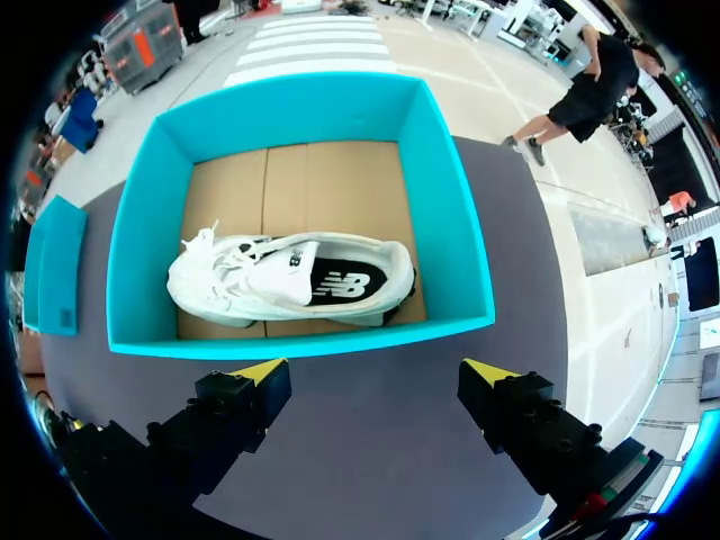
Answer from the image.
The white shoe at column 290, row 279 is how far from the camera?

~18.4 centimetres

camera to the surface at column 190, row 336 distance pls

~24.6 centimetres

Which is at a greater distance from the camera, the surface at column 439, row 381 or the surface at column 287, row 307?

the surface at column 439, row 381

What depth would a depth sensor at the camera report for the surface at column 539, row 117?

~109.8 centimetres

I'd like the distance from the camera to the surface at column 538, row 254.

~37.0 centimetres

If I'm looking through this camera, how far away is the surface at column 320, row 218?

~30.5 centimetres

